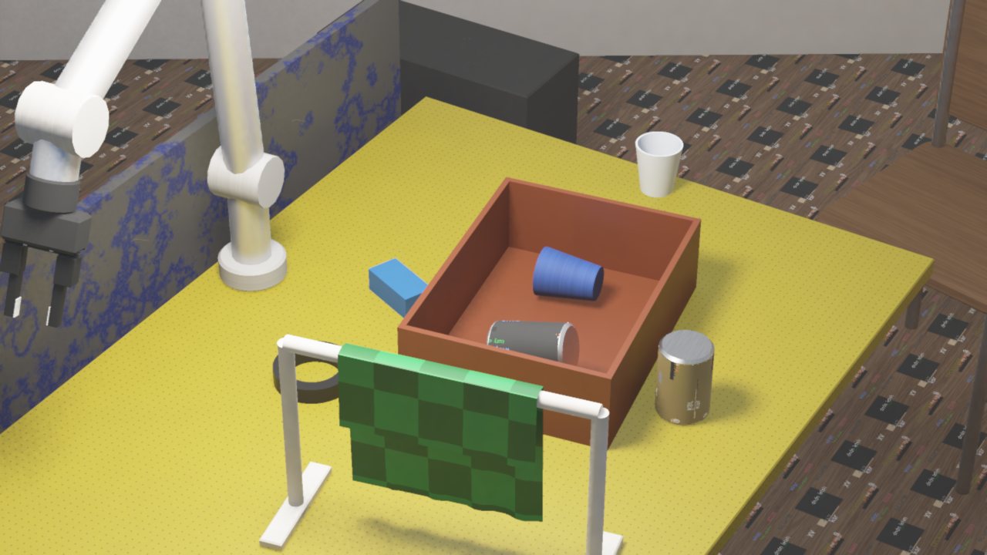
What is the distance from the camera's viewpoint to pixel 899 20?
545.4 cm

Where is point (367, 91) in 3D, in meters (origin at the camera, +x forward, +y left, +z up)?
(3.465, 0.208, 0.307)

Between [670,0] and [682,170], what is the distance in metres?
0.59

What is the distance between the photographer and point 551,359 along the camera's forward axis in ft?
9.14

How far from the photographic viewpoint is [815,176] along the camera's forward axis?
16.463ft

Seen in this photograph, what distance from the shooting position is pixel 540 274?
3.00 metres

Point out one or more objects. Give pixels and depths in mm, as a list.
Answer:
- cup [658,162]: 3223 mm
- can [684,377]: 2764 mm

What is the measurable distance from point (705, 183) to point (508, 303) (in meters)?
2.03

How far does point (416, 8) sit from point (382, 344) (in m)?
1.93

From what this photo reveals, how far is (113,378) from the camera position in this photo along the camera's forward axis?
2893 millimetres

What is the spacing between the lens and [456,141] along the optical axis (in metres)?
3.40

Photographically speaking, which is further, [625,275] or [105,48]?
[625,275]

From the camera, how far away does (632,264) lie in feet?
10.12

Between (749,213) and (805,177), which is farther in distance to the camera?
(805,177)

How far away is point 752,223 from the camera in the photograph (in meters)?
3.21

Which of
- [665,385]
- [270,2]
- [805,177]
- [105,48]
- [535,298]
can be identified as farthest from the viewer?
[270,2]

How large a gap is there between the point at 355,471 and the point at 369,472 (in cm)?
2.0

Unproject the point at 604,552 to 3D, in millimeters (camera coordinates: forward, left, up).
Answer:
(2595, -137, -340)
